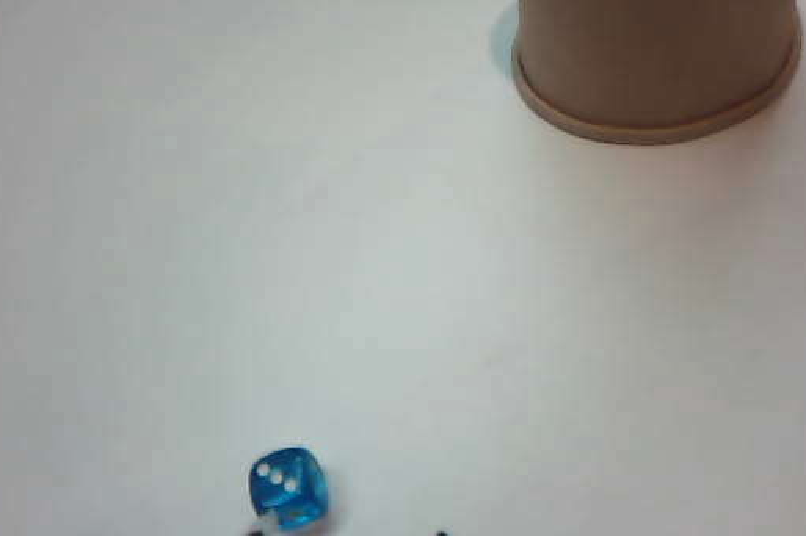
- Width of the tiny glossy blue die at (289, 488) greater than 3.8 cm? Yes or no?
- no
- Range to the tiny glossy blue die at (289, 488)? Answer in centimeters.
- 12.9 cm
